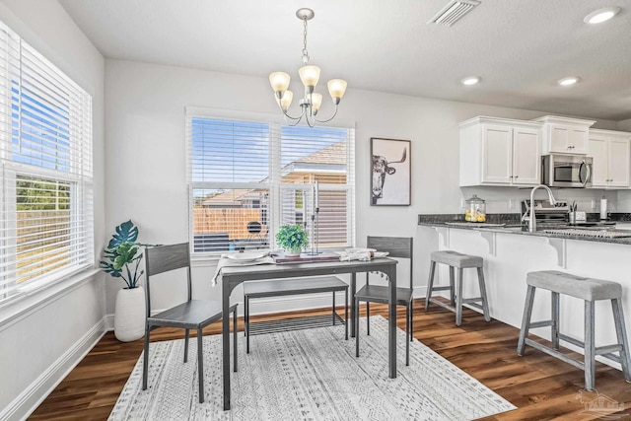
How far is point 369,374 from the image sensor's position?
2.34 metres

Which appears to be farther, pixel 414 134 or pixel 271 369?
pixel 414 134

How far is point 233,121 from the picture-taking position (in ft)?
11.7

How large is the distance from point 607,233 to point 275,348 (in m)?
2.82

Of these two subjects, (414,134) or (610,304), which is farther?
(414,134)

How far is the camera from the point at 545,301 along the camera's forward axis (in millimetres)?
2934

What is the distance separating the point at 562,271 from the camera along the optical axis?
9.09 ft

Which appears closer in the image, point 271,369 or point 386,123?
point 271,369

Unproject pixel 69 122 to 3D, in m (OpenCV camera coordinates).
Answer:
(-1.87, -0.67, 2.59)

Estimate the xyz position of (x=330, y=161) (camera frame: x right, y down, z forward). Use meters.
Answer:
(0.18, -0.57, 3.93)

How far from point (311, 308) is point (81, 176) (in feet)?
8.32

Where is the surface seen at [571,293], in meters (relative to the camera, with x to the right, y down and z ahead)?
(1.72, 0.56, 2.29)

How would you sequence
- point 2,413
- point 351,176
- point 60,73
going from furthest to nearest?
point 351,176 > point 60,73 > point 2,413

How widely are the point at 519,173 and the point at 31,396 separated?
5.08 metres

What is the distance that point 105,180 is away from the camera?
3.20 meters

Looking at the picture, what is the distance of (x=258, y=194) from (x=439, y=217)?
2.32 m

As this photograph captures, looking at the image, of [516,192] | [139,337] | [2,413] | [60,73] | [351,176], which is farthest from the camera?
[516,192]

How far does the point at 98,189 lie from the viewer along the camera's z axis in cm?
305

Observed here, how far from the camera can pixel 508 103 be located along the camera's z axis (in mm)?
4512

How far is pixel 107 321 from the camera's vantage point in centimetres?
318

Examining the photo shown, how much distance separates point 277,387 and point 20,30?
8.43ft

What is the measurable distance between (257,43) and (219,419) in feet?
9.03

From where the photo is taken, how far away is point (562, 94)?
4.15m
